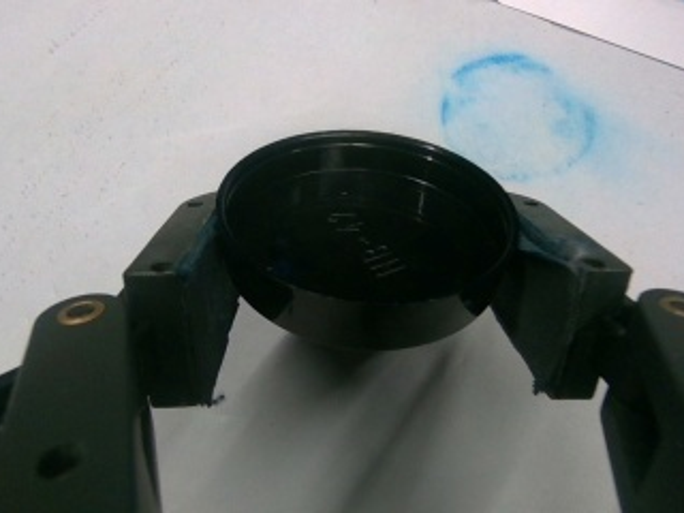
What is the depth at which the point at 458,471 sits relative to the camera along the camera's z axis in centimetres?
10.5

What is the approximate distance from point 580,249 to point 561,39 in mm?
118

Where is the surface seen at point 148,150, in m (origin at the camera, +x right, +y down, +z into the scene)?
(-0.063, -0.034, 0.149)

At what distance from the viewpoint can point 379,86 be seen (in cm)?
15.2

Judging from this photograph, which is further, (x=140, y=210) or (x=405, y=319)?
(x=140, y=210)

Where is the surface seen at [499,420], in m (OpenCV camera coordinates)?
(0.037, 0.038, 0.109)

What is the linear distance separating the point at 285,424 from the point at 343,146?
6.7cm

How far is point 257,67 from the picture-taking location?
0.16 meters

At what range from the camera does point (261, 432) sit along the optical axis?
111 mm

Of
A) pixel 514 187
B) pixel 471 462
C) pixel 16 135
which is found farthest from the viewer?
pixel 16 135

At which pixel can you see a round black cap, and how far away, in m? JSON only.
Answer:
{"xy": [364, 242], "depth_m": 0.088}

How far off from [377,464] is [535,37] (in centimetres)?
14.3

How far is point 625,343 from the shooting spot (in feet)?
0.20

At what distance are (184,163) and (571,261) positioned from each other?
11.9 cm

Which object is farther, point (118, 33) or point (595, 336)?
point (118, 33)

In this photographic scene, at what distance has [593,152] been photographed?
0.14 meters

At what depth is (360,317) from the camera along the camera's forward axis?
6.2 centimetres

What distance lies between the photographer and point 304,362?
0.385 ft
